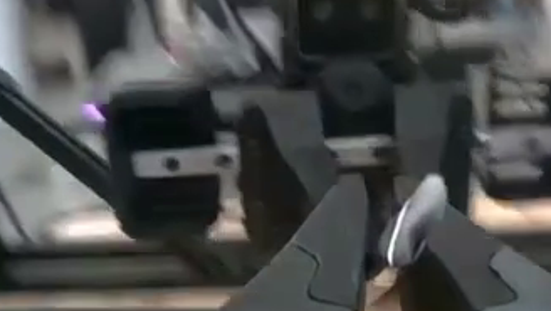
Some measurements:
<question>How far does the point at 449,173 lie from the point of view of this shot? Give it in millimetres.</question>
<answer>179 millimeters</answer>
<question>How far away from the viewer does the point at 190,189 sit? Give it in millimetres.</question>
<answer>217 millimeters</answer>
<question>Depth estimate for the point at 304,103, please. Give it in millimetres.</question>
<answer>189 millimeters</answer>
<question>Say the depth of the point at 524,113. Give it in millimetres.</question>
<answer>208 millimeters</answer>
<question>What is the distance between the camera and the point at 383,135? Give it in millimetres.</question>
<answer>209 millimeters</answer>
<question>Could you estimate how far the point at 14,231 is from the camera? Give it in millimetres.</question>
<answer>573 millimeters</answer>
<question>I need the actual distance from the point at 190,189 to the point at 524,113, not the on-screen one. Give it in millimetres.</question>
<answer>135 millimeters</answer>
<question>What's the as-the-crow-flies distance from the point at 304,103 to the point at 14,231? Give it in millimetres.</question>
<answer>476 millimeters</answer>
